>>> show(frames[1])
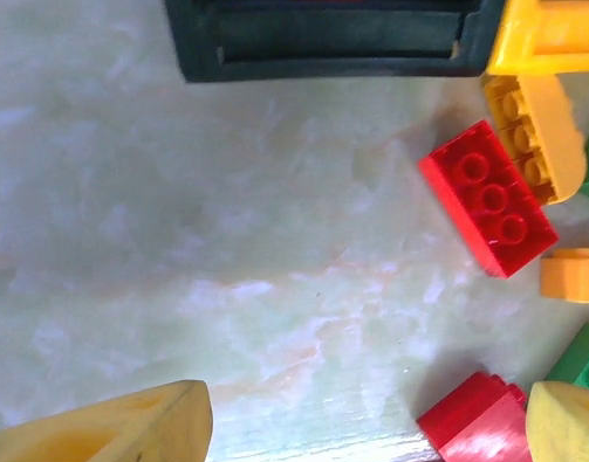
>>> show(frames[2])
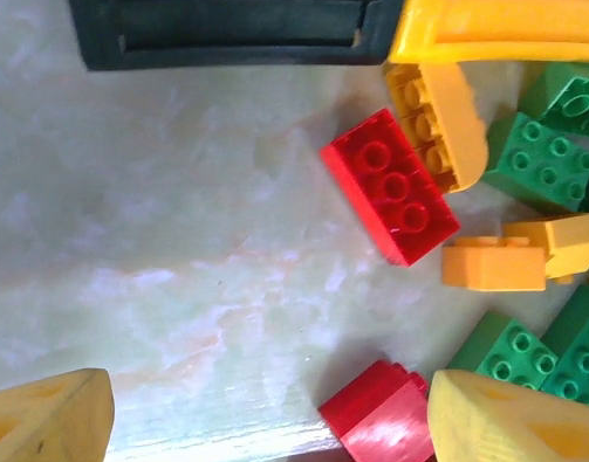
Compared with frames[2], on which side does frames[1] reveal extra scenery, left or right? Left
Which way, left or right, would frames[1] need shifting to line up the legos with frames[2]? Left
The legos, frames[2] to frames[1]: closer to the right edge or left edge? Right edge
